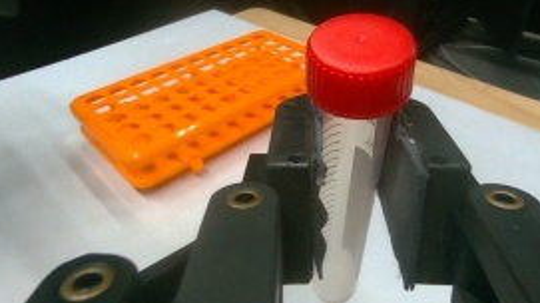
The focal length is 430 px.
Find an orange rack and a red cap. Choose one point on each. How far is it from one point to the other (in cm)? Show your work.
Orange rack: pixel (174, 114), depth ~ 38.3 cm
Red cap: pixel (361, 44), depth ~ 8.1 cm
Offset in the image plane ~ 12.8 cm
Depth offset = 38.3 - 8.1 = 30.2 cm
Straight-line distance = sqrt(offset in the image plane**2 + depth offset**2) = sqrt(12.8**2 + 30.2**2) = 32.8 cm
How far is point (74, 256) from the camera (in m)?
0.313
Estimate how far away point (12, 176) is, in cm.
38.5
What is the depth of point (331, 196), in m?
0.093
